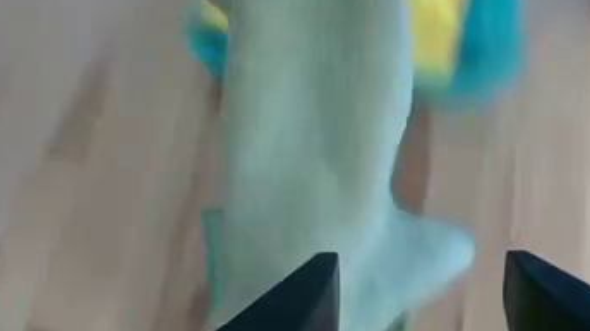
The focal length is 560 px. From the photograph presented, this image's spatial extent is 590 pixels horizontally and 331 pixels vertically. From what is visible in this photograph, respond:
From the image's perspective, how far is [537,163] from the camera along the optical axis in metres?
0.434

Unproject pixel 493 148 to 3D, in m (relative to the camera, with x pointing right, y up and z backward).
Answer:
(0.163, 0.014, -0.441)

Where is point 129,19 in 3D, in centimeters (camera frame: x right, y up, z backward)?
(-13.6, 12.2, -49.2)

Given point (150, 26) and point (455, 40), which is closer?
point (455, 40)

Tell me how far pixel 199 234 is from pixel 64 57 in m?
0.187

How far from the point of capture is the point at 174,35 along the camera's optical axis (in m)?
0.487

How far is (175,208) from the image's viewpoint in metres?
0.443

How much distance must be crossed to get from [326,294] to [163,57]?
0.424 metres

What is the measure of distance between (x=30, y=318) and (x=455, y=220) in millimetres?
321

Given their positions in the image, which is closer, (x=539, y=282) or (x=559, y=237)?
(x=539, y=282)

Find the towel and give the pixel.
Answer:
[314,127]

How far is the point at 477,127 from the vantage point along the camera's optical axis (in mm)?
448

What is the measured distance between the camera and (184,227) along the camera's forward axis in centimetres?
43.9

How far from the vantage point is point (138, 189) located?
449 mm

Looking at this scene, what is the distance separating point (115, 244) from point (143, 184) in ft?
0.162

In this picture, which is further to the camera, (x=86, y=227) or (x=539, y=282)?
(x=86, y=227)

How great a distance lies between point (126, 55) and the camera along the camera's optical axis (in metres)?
0.483

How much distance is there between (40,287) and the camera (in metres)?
0.431
